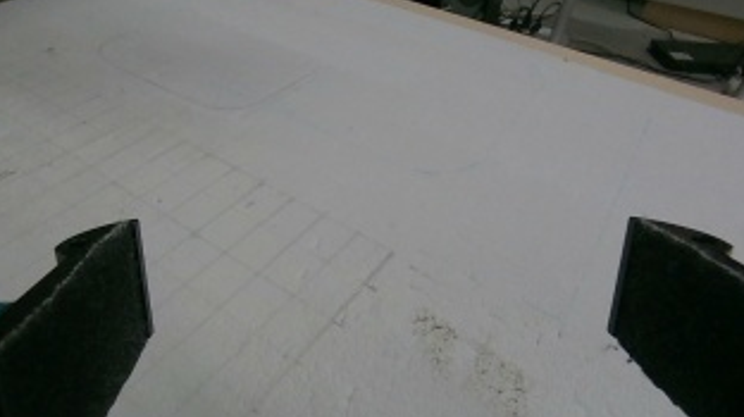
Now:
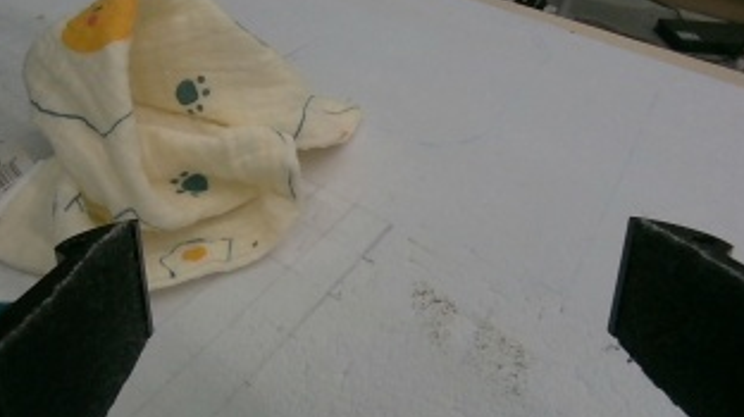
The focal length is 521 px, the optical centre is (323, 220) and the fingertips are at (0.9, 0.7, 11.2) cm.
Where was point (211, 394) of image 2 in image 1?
out of view
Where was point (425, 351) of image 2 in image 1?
[427, 377]
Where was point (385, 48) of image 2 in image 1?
[383, 78]
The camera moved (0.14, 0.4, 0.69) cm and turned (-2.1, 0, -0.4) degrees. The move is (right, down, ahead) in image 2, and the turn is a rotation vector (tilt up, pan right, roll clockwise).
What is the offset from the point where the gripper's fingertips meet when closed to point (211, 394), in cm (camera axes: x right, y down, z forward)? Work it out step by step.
In image 1: out of view, so can't triangulate
Depth by eye ≈ 17.0 cm
Right of the camera = (x - centre x) × depth / focal length = (211 - 323) × 17.0 / 521 = -3.7 cm
Down from the camera = (y - centre y) × depth / focal length = (394 - 220) × 17.0 / 521 = 5.7 cm
From the fingertips = (right, down, depth) - fingertips = (-3.7, 5.7, 17.0) - (0.9, 0.7, 11.2) = (-4.6, 5.0, 5.8) cm
Would the fingertips close on that exact spot? no
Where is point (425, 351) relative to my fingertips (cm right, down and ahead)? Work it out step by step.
In image 1: (427, 377)
Lens distortion: small
Corrected for the turn = (427, 377) rotated by (2.1, 0, 0.4) degrees = (425, 357)
Disparity in y = 357 - 351 = 6 px, too small to triangulate
Depth by eye ≈ 18.5 cm
Right of the camera = (x - centre x) × depth / focal length = (425 - 323) × 18.5 / 521 = 3.6 cm
Down from the camera = (y - centre y) × depth / focal length = (351 - 220) × 18.5 / 521 = 4.7 cm
From the fingertips = (right, down, depth) - fingertips = (3.6, 4.7, 18.5) - (0.9, 0.7, 11.2) = (2.7, 4.0, 7.3) cm
Would the fingertips close on that exact spot? no
